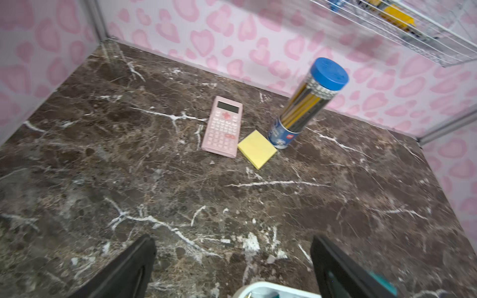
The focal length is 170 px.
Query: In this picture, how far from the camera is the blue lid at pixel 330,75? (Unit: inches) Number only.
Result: 11.2
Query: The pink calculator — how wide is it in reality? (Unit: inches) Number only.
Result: 3.2
